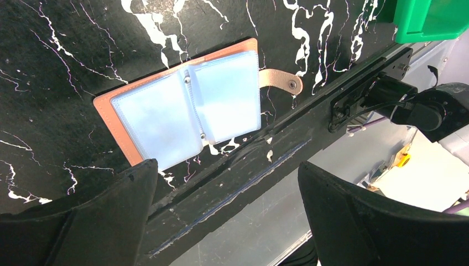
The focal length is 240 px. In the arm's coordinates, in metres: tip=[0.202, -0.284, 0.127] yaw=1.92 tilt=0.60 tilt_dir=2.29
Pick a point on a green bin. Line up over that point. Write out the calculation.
Green bin: at (428, 20)
Spot straight below the gripper: (168, 97)
Gap right in the picture ≈ 0.381 m
Gap up in the picture ≈ 0.024 m
Picture right, in the arm's axes = (cos(yaw), sin(yaw)) = (cos(1.92), sin(1.92)) = (-0.342, 0.940)
Picture up, in the arm's axes = (-sin(yaw), cos(yaw)) = (-0.940, -0.342)
Move = gap right · picture right + gap up · picture up = 0.381 · (-0.342, 0.940) + 0.024 · (-0.940, -0.342) = (-0.153, 0.350) m
Target = tip + move = (0.202, -0.284) + (-0.153, 0.350) = (0.049, 0.066) m
Distance to move = √((-0.153)² + 0.350²) = 0.382 m
Already lined up (within 0.02 m)? 0.382 ≥ 0.02, so no
